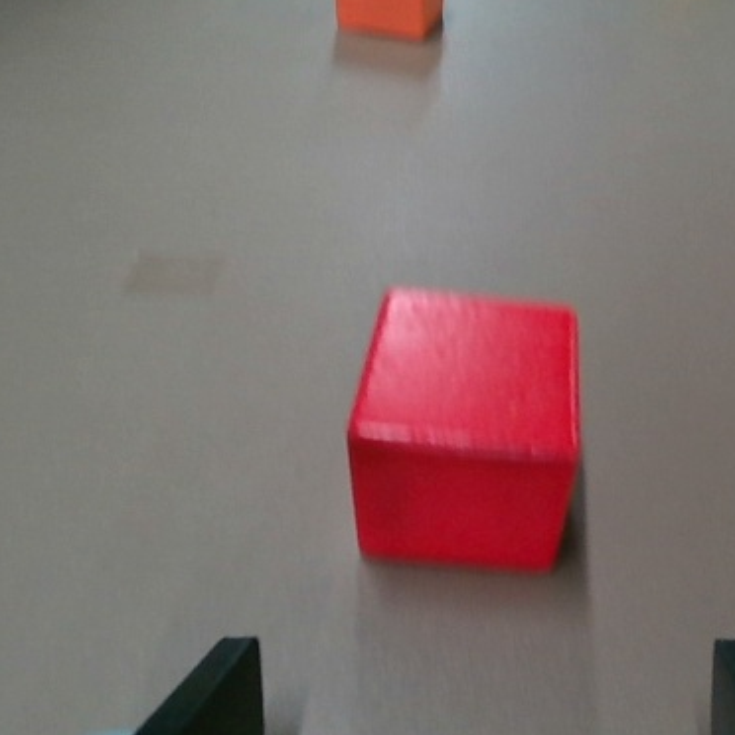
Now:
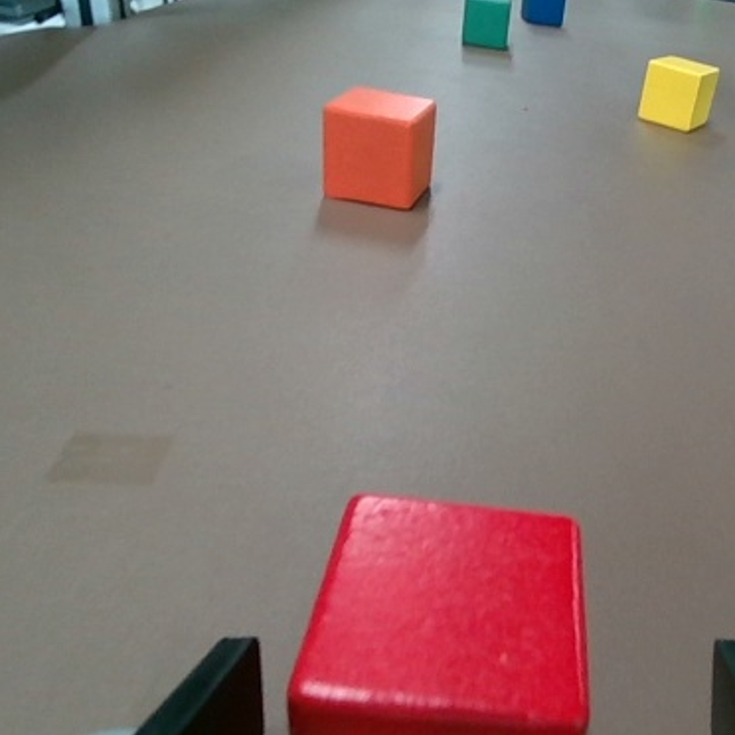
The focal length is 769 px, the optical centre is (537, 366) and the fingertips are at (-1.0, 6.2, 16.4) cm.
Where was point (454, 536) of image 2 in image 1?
[472, 324]
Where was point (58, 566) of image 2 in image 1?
[144, 362]
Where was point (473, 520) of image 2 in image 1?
[488, 313]
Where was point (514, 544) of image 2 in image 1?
[522, 331]
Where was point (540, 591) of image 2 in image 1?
[543, 365]
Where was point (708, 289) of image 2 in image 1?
[718, 116]
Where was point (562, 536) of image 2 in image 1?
[562, 325]
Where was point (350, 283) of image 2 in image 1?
[370, 113]
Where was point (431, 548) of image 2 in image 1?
[454, 332]
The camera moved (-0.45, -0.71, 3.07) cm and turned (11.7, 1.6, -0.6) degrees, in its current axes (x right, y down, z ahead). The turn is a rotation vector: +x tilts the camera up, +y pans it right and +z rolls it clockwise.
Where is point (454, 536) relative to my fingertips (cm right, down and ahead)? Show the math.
In image 1: (472, 324)
Lens distortion: small
Without the rotation = (472, 324) rotated by (-11.7, -1.6, 0.6) degrees = (449, 481)
Parallax in y = 481 - 536 = -55 px
Pixels from centre = 481 - 366 = 115 px
Depth = (focal length * move down - pixels from centre * move ahead) / parallax = (769 * (-0.71) - 115 * 3.07) / (-55) = (-545.99 - 353.05) / (-55) = -899.04 / (-55) = 16.3 cm
Right of the camera = (x - centre x) * depth / focal length = (454 - 537) * 16.3 / 769 = -1.8 cm
Down from the camera = (y - centre y) * depth / focal length = (536 - 366) * 16.3 / 769 = 3.6 cm
Offset = (right, down, depth) - fingertips = (-1.8, 3.6, 16.3) - (-1.0, 6.2, 16.4) = (-0.8, -2.6, -0.1) cm
Is that point where the fingertips would close? no
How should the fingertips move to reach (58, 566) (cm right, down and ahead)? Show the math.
In image 1: (144, 362)
Lens distortion: small
Without the rotation = (144, 362) rotated by (-11.7, -1.6, 0.6) degrees = (108, 518)
Parallax in x = 108 - 58 = 50 px
Pixels from centre = 108 - 537 = -429 px
Depth = (focal length * move right - pixels from centre * move ahead) / parallax = (769 * (-0.45) - (-429) * 3.07) / 50 = (-346.05 - (-1317.03)) / 50 = 970.98 / 50 = 19.4 cm
Right of the camera ≈ -12.2 cm
Down from the camera ≈ 5.1 cm
Offset = (right, down, depth) - fingertips = (-12.2, 5.1, 19.4) - (-1.0, 6.2, 16.4) = (-11.2, -1.1, 3.0) cm
Is that point where the fingertips would close? no
